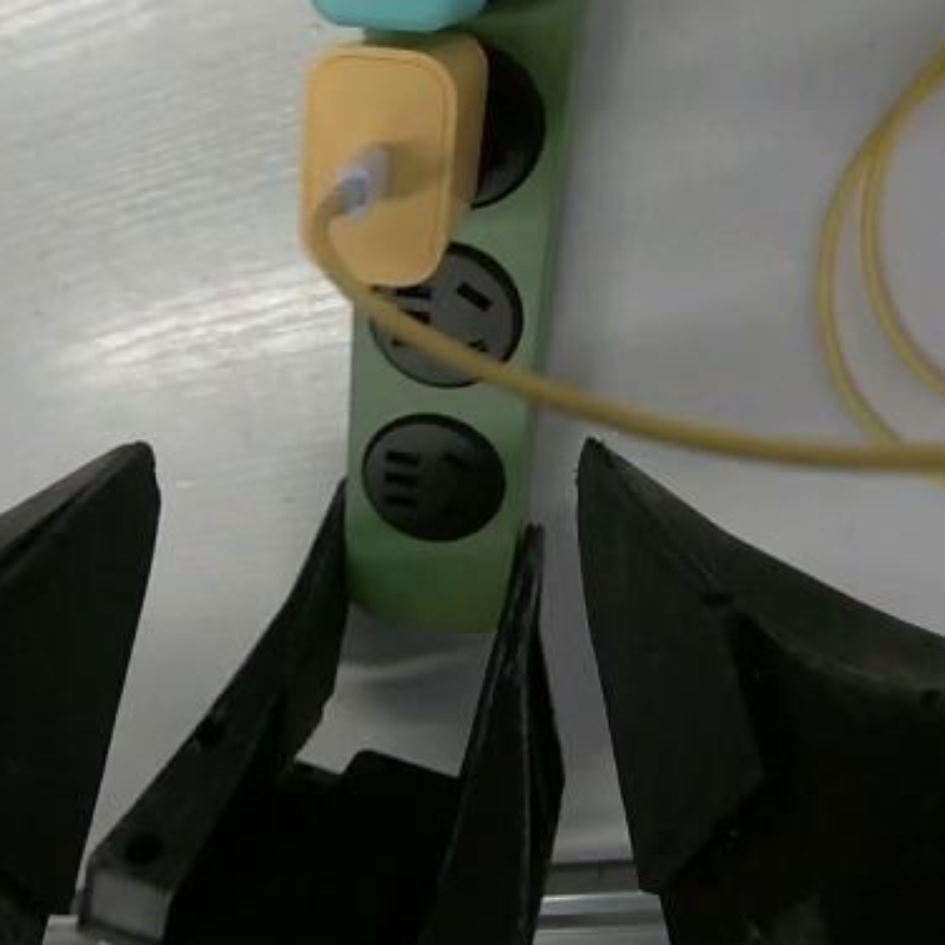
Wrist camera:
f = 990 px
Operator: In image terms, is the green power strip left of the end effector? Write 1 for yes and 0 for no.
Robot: 0
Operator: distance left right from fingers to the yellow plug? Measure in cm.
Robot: With respect to the gripper tips, the lateral displacement of the yellow plug is 0.8 cm right.
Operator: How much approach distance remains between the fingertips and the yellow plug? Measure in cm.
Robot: In the gripper's forward direction, the gap from the tips to the yellow plug measures 6.4 cm.
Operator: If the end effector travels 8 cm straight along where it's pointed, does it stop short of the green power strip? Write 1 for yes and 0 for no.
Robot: 0
